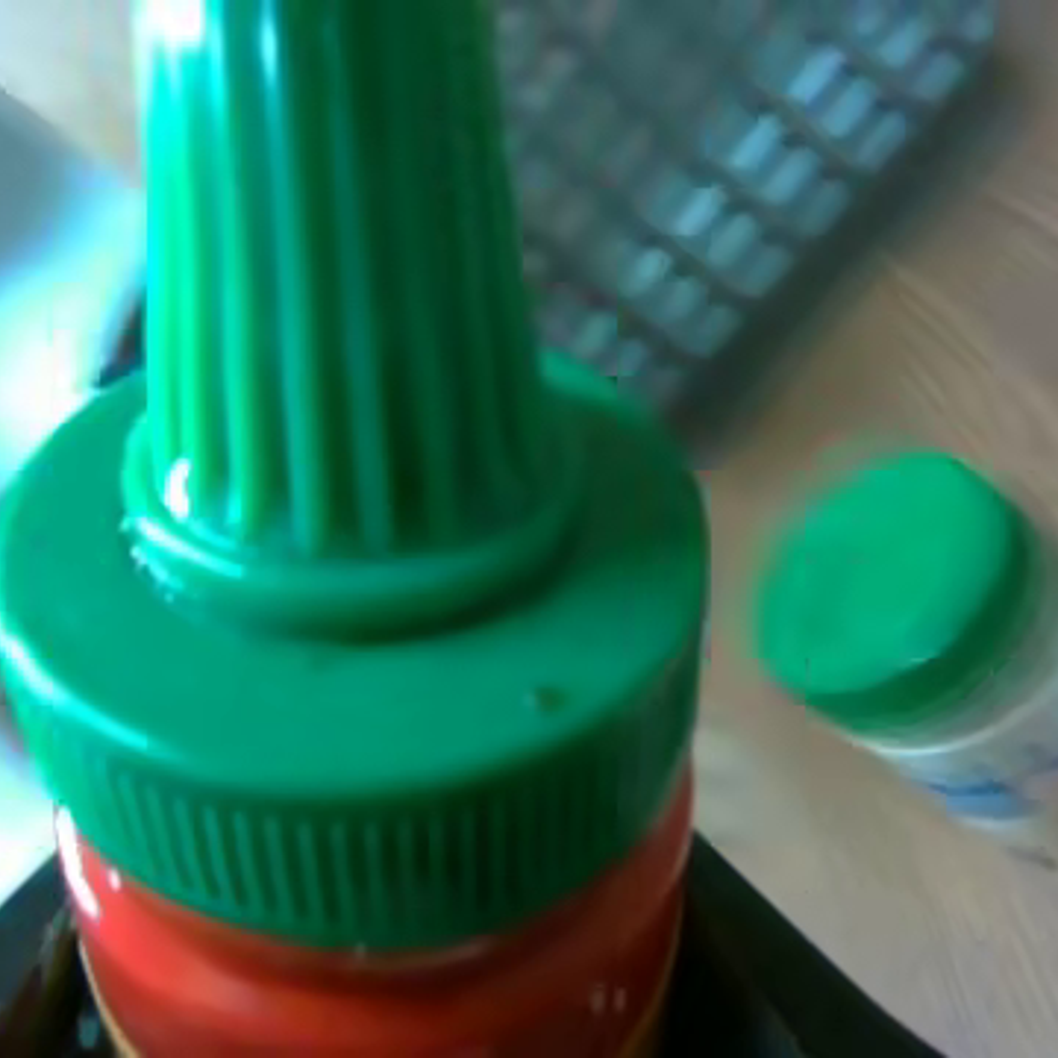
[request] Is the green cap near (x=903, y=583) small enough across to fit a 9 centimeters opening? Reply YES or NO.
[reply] YES.
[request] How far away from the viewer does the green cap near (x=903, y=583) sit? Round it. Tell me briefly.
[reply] I'd estimate 20 centimeters.
